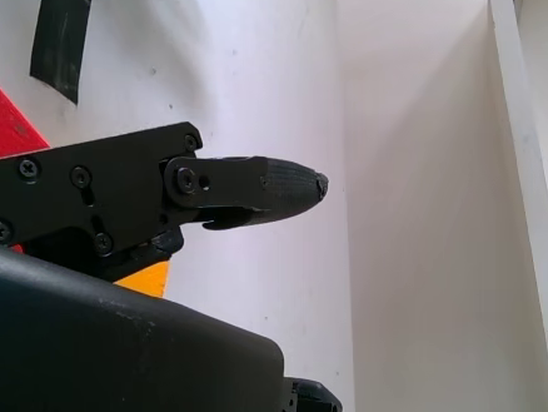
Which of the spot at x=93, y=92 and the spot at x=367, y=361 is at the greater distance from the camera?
the spot at x=367, y=361
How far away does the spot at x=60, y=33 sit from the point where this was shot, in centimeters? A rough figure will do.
23 centimetres
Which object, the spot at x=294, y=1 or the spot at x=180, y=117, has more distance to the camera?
the spot at x=294, y=1
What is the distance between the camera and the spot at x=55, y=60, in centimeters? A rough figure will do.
22 centimetres
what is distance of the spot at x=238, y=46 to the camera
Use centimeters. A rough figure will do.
43 centimetres
